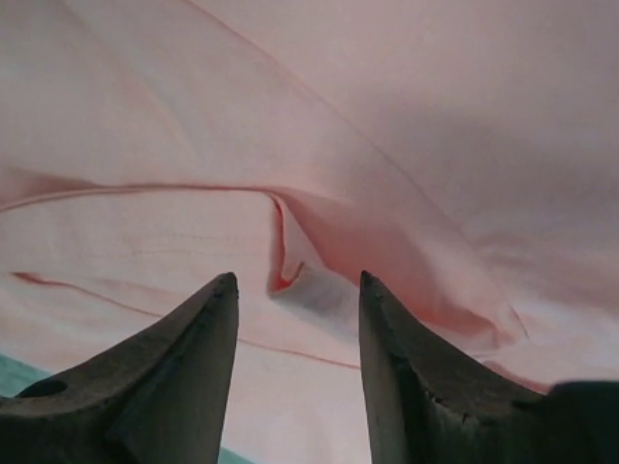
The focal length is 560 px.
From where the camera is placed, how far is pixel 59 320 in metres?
0.246

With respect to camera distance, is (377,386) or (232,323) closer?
(377,386)

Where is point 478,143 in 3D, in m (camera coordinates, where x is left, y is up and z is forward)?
(-0.053, 0.028, 0.173)

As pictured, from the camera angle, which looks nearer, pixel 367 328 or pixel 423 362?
pixel 423 362

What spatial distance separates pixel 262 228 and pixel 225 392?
7.5 centimetres

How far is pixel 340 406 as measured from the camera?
0.801ft

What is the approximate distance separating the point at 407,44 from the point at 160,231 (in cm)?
11.1

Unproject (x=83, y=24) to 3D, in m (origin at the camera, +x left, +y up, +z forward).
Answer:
(0.076, 0.070, 0.187)

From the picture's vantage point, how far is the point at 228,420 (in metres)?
0.261

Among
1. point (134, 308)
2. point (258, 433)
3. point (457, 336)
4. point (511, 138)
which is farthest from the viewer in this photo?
point (258, 433)

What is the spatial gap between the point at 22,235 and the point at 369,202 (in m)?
0.133

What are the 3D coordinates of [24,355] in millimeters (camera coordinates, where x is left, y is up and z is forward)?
(133, -57, 262)

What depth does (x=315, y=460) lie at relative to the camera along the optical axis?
266 millimetres

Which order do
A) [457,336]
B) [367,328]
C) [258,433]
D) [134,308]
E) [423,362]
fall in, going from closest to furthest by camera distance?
[423,362], [367,328], [457,336], [134,308], [258,433]

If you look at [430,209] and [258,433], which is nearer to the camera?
[430,209]

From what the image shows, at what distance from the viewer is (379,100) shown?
0.171 m

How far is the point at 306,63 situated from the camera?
0.169 m

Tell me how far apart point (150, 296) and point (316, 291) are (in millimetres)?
94

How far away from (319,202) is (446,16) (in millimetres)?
70

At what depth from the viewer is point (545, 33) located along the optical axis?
0.155m

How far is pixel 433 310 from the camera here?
20.1 cm

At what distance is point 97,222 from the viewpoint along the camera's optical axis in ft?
0.694

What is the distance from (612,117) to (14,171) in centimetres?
21.0
